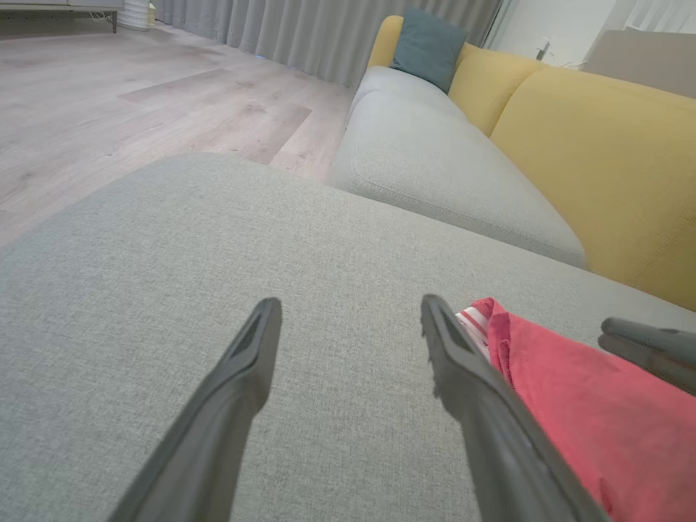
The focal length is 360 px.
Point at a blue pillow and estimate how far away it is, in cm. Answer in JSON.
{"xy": [431, 40], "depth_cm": 241.1}
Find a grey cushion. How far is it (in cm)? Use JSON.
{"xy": [51, 357], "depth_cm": 19.7}
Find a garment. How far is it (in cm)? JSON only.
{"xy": [637, 437], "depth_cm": 22.6}
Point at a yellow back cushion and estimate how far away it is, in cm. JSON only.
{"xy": [673, 176], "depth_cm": 64.8}
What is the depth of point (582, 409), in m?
0.230
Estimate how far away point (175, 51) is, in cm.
251.3
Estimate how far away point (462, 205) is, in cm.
68.9
